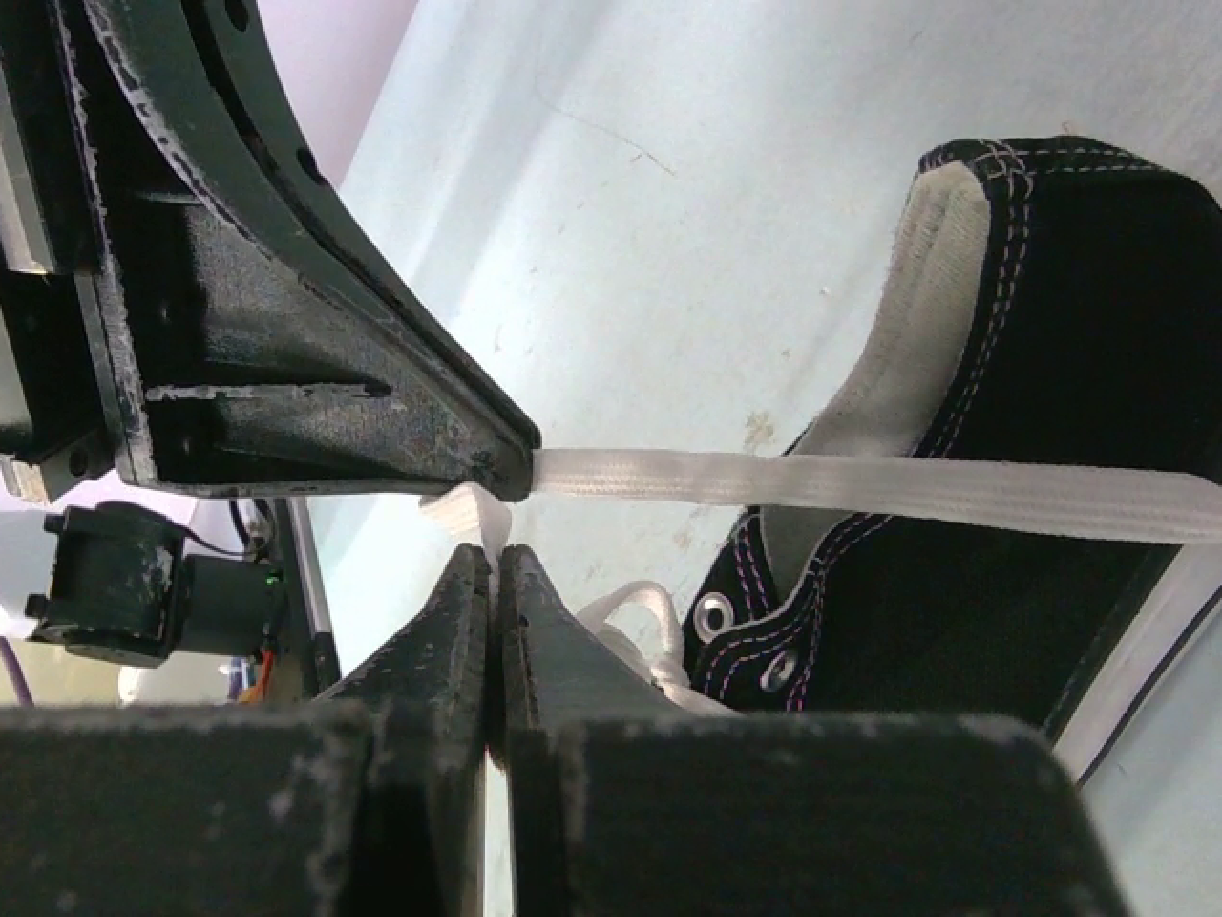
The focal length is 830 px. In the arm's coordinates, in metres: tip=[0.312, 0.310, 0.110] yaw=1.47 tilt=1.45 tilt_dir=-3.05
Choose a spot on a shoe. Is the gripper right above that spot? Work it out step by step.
Shoe: pixel (1083, 342)
Where the gripper would land: (852, 633)
Gap right in the picture ≈ 0.081 m
Gap up in the picture ≈ 0.021 m
Picture right, in the arm's axes = (cos(yaw), sin(yaw)) = (cos(1.47), sin(1.47)) = (0.101, 0.995)
Picture up, in the arm's axes = (-sin(yaw), cos(yaw)) = (-0.995, 0.101)
Move = gap right × picture right + gap up × picture up = 0.081 × (0.101, 0.995) + 0.021 × (-0.995, 0.101) = (-0.013, 0.083) m
Target = tip + move = (0.312, 0.310) + (-0.013, 0.083) = (0.299, 0.393) m
Distance to move = √((-0.013)² + 0.083²) = 0.084 m
Lined up (within 0.02 m)? 0.084 ≥ 0.02, so no
